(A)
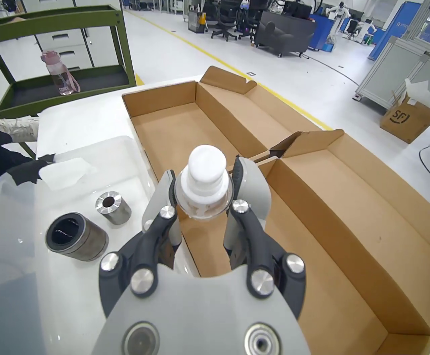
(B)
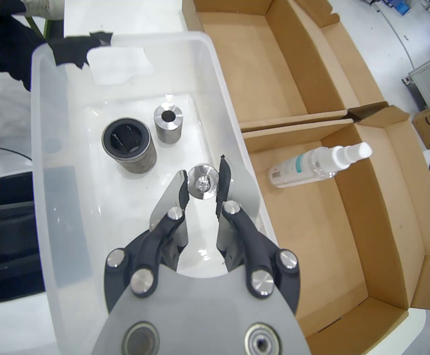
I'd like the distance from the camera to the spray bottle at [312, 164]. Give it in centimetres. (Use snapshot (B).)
18 centimeters.

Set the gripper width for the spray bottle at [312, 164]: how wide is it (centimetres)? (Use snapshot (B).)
4 centimeters.

